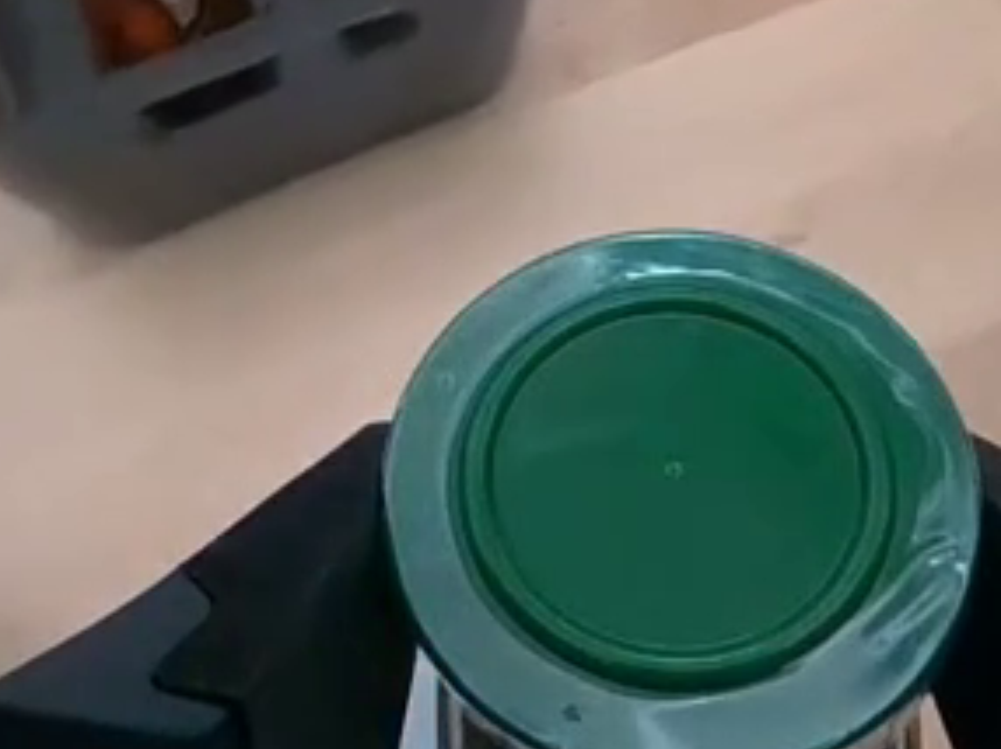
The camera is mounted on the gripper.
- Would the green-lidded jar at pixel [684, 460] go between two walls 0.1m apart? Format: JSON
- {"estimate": true}
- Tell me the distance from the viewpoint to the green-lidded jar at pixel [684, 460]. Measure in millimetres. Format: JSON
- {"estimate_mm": 84}
